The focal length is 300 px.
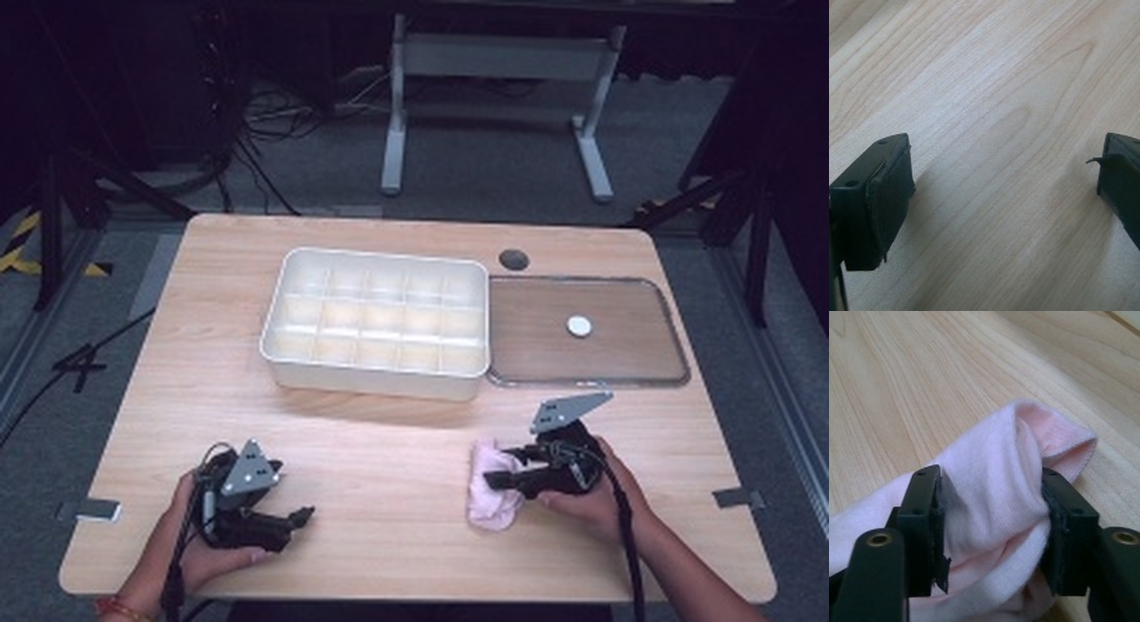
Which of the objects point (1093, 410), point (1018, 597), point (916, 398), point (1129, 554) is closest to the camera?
point (1129, 554)

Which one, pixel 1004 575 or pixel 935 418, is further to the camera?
pixel 935 418

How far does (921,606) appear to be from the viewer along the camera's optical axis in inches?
3.22

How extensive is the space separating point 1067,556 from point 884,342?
17.0 centimetres

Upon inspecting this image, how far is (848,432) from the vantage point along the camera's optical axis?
0.152 meters

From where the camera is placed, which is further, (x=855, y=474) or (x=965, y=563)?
(x=855, y=474)

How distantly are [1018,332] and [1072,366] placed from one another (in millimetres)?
38

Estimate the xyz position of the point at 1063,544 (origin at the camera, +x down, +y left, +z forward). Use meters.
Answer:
(0.018, -0.018, 0.069)

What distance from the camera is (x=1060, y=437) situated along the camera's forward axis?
0.098 m

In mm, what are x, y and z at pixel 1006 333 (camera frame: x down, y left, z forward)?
(-73, -11, 163)

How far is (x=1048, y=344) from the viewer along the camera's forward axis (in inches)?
6.03

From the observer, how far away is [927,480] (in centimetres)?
8.2

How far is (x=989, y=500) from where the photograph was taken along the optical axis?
0.270 feet

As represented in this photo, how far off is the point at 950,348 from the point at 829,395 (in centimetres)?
7.7

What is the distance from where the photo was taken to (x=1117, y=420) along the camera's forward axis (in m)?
0.127

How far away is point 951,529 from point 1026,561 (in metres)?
0.024

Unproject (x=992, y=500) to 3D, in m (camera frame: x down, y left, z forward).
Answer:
(0.009, -0.002, 0.081)

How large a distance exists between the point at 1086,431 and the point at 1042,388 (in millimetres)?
50

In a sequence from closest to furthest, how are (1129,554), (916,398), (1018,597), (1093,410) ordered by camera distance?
(1129,554)
(1018,597)
(1093,410)
(916,398)

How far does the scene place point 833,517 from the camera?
119 mm

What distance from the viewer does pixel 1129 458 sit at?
0.118 meters

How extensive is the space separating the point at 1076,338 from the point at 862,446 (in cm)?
12.0

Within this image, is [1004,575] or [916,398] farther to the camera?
[916,398]
